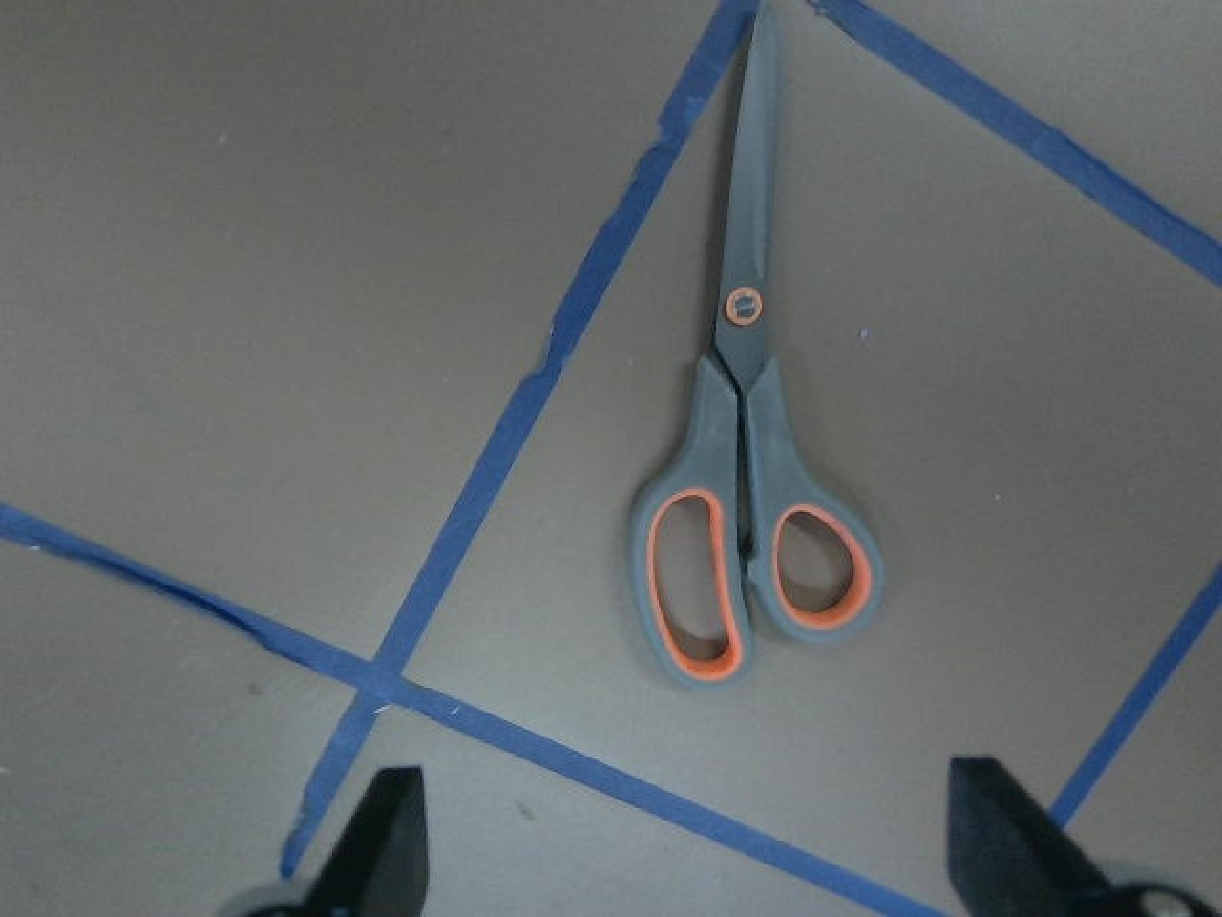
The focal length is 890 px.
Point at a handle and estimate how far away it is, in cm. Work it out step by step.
Pixel: (701, 472)
Edges: (630, 525), (735, 519)
Size in the image = √((735 − 630)² + (525 − 519)²) = 105 px
True size ≈ 3.2 cm
Depth = focal length × true size / size in the image = 890 × 3.2 / 105 = 27.1 cm
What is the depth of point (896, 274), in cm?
26.8
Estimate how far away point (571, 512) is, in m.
0.275
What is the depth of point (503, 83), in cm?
24.5
